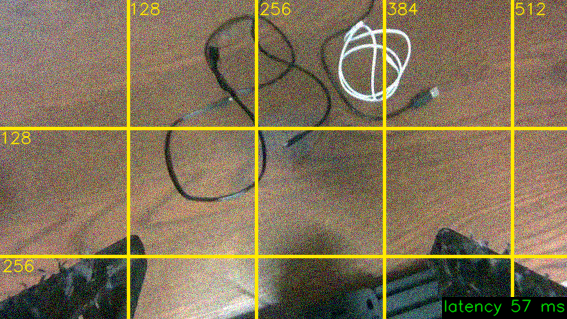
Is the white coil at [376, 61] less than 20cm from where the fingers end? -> no
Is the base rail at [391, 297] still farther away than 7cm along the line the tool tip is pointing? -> yes
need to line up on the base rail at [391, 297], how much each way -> right 12.3cm and down 20.5cm
